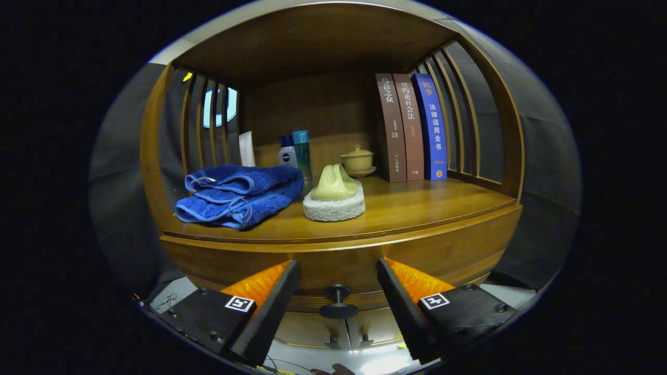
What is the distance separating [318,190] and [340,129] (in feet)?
1.07

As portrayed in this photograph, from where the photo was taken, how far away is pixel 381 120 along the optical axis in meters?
0.31

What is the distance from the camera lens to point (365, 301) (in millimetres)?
140

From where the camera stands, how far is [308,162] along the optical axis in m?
0.41

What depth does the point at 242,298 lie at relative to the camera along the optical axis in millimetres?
63

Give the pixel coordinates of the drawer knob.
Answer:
(338,301)

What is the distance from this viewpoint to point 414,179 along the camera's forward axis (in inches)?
12.73

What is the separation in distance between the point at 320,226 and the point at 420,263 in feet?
0.35

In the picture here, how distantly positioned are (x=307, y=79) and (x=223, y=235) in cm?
51.0

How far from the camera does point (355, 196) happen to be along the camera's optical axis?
0.19m

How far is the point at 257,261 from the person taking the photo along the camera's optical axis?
131mm

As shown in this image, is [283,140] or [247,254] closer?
[247,254]

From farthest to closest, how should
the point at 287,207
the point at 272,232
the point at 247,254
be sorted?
1. the point at 287,207
2. the point at 272,232
3. the point at 247,254

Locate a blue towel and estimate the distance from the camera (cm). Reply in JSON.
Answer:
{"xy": [239, 194], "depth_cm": 19.5}

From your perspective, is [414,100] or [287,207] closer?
[287,207]

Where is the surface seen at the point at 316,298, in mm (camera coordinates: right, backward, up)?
(-21, -139, -119)

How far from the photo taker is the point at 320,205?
7.05 inches

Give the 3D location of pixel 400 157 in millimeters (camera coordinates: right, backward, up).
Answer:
(124, -311, 85)

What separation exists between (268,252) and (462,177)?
1.176 feet
